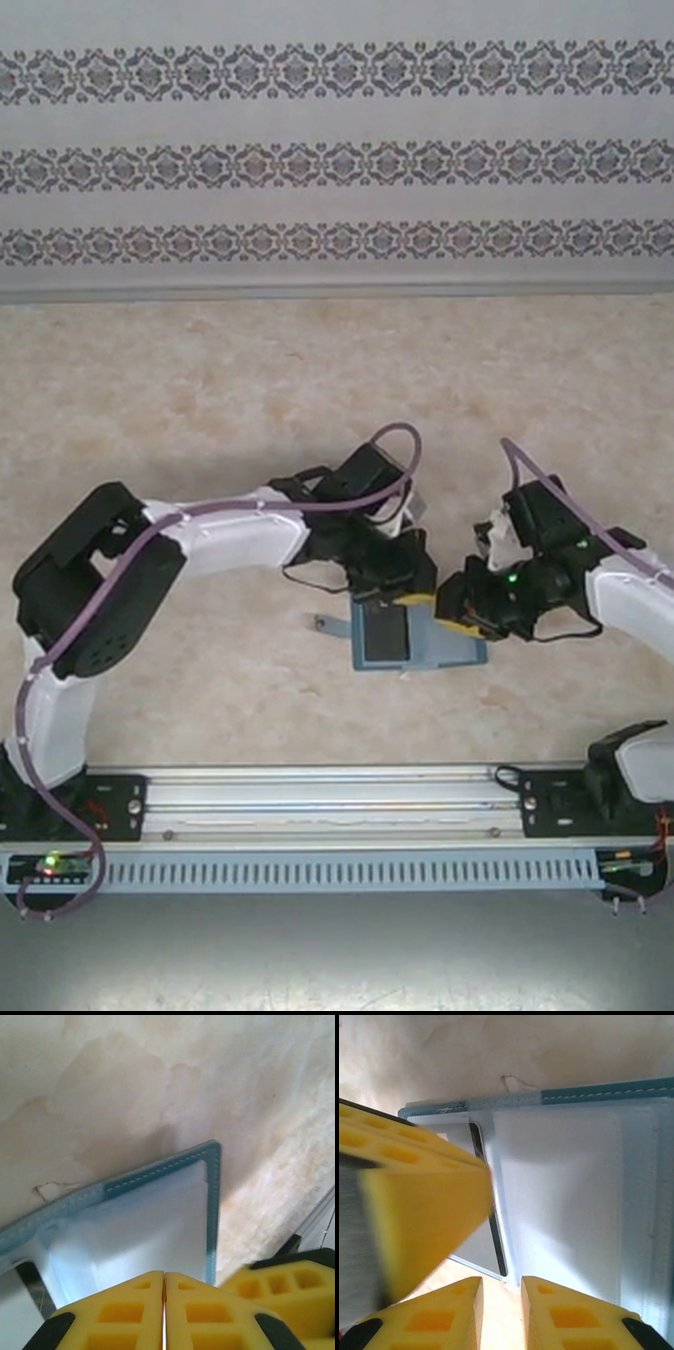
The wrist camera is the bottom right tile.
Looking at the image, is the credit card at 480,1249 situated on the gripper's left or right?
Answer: left
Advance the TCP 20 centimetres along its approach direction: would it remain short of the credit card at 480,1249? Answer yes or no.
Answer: no
